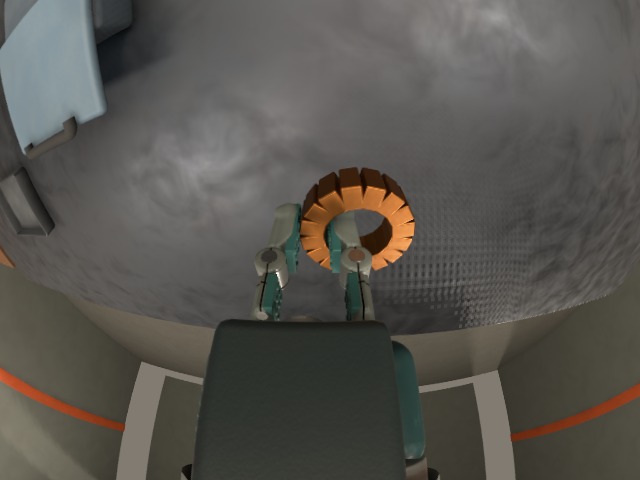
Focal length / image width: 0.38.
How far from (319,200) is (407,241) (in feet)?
0.162

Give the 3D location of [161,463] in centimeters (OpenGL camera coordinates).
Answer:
(-424.1, -598.1, -351.0)

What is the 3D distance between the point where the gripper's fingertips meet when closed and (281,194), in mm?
126

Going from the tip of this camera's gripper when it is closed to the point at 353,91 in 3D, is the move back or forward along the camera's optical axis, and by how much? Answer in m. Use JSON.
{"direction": "forward", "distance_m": 0.044}

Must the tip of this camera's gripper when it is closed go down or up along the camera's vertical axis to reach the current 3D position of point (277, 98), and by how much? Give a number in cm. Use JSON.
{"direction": "up", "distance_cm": 10.7}

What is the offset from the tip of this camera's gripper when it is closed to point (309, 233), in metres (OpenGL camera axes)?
(-0.002, -0.003, 0.006)

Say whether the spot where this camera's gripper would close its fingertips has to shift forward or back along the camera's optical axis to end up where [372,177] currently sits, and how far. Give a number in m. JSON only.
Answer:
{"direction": "back", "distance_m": 0.018}

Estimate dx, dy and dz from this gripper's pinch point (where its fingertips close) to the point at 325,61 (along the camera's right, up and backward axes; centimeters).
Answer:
(0.7, 12.8, -2.8)

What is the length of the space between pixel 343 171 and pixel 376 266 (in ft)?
0.179

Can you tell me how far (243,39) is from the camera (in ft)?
0.437

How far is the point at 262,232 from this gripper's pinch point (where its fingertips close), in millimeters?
162

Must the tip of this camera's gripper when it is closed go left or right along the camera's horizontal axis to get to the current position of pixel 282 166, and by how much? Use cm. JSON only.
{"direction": "left", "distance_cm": 3.1}

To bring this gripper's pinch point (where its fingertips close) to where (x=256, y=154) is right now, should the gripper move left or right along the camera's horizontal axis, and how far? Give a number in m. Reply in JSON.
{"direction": "left", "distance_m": 0.054}

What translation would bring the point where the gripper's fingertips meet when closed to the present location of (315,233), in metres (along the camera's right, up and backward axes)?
(0.001, -0.003, 0.006)

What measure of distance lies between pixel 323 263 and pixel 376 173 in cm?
5.4

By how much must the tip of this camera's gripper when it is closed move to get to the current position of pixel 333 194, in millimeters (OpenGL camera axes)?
(8, 13, 21)

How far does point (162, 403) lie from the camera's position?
484.7cm

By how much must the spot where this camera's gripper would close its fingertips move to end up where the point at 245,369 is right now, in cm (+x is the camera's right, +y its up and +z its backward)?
(-0.9, -2.6, 8.7)

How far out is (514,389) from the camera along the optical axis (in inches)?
141.35

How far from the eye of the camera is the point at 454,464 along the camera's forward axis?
3.701m
